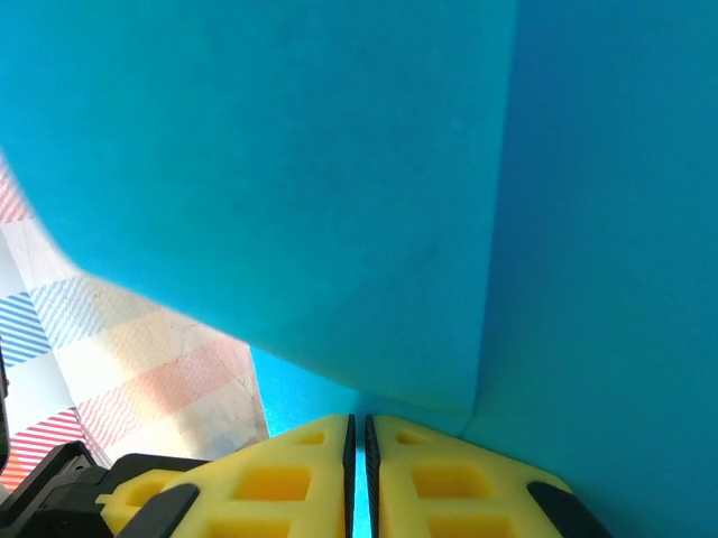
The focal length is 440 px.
Could you estimate how far pixel (548, 434) is from the camera? Roughly is fine.
6 cm.
Could you estimate how far pixel (339, 159) is from the camera? Roughly is fine.
6 cm.
Could you estimate how far pixel (214, 499) is from the camera? Roughly is fine.
6 cm.
Could you estimate how far pixel (473, 270) is from the camera? Roughly is fine.
6 cm.
Could you estimate how far pixel (255, 277) is from the camera? Roughly is fine.
8 cm.
Could you estimate how far pixel (360, 275) is from the camera? Roughly is fine.
7 cm.
How far would I have to move to get from pixel (214, 499) to pixel (255, 277) in a straight line? Roughly is fine.
4 cm.
How far back from the lens is pixel (322, 367)? Roughly is fine.
9 cm.
